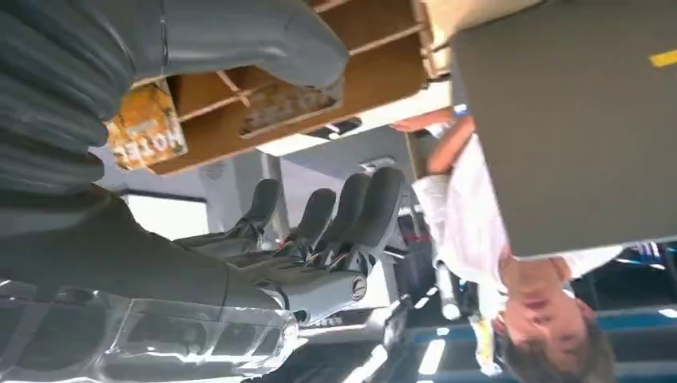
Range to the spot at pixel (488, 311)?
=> Around 174.8 cm.
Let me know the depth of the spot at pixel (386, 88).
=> Around 18.3 cm.
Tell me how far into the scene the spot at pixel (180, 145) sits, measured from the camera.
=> Around 19.8 cm.
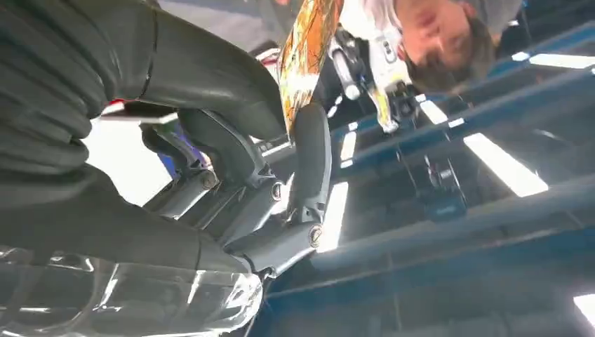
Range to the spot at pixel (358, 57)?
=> Around 187.8 cm.
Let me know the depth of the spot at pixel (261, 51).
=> Around 633.0 cm.
